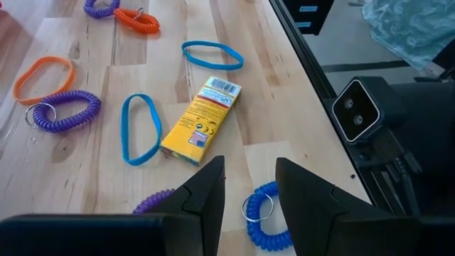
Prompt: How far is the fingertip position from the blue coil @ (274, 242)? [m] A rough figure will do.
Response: 0.08 meters.

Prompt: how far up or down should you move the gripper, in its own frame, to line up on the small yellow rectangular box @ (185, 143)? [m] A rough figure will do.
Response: Down 0.02 meters.

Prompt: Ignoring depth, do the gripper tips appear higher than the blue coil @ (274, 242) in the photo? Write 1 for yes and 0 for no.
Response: 1.

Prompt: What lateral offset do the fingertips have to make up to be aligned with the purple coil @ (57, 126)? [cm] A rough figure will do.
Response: Left 16 centimeters.

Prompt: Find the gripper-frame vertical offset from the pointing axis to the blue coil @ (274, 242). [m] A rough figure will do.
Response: Down 0.07 meters.

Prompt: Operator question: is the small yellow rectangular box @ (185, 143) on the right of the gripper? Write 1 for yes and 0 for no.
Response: 0

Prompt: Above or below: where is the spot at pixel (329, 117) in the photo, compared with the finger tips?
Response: Above.

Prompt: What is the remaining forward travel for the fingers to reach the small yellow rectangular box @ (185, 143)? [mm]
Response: 79 millimeters.

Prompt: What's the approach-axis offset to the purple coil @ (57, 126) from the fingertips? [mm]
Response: 90 millimeters.

